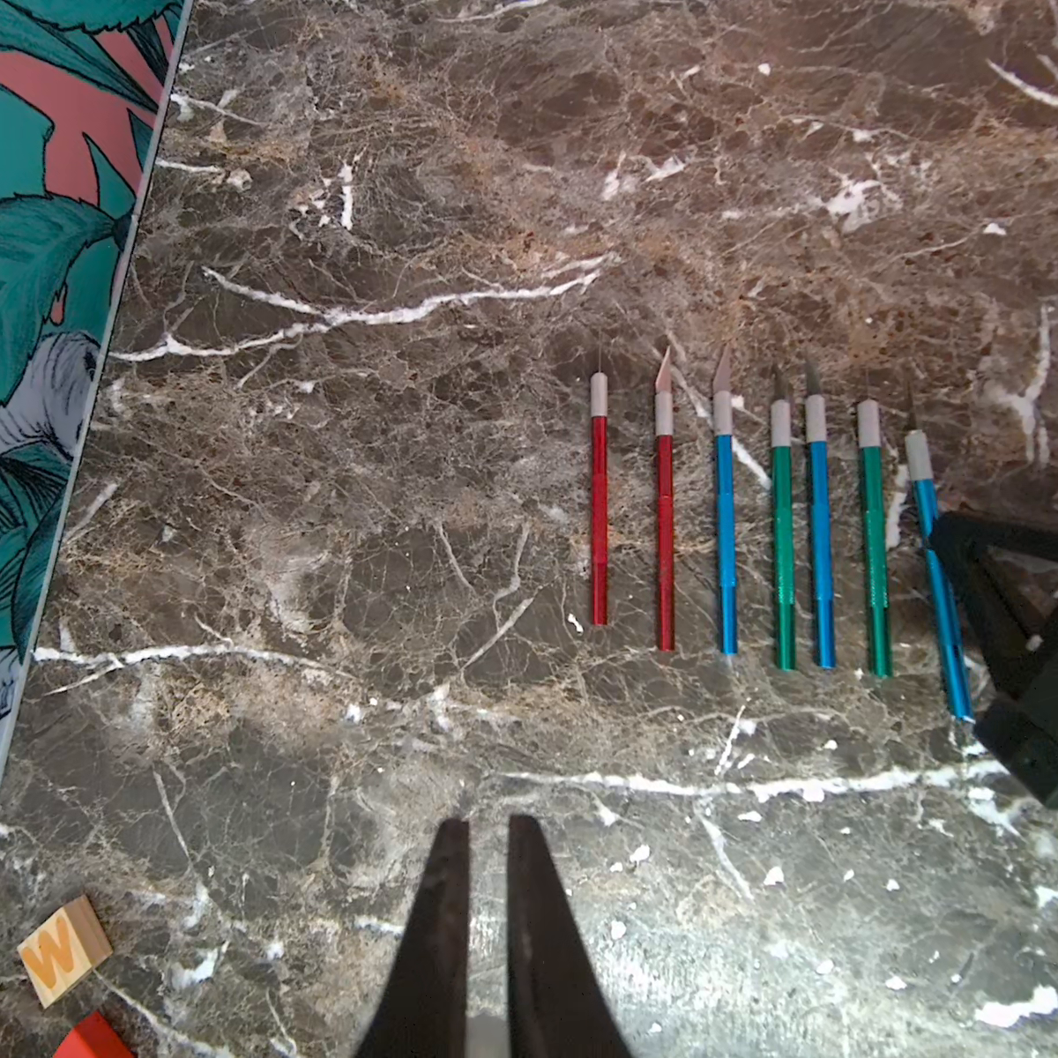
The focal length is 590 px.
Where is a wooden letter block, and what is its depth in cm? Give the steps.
Position in the image: (64, 945)
Opposite edges: (41, 925), (84, 974)
Apparent span = √((84 − 41)² + (974 − 925)²) = 65 px
Actual span ≈ 3.0 cm
Distance from the camera = focal length × actual span / apparent span = 590 × 3.0 / 65 = 27.2 cm
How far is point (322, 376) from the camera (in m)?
0.325
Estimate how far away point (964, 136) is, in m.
0.291
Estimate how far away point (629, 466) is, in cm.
28.9
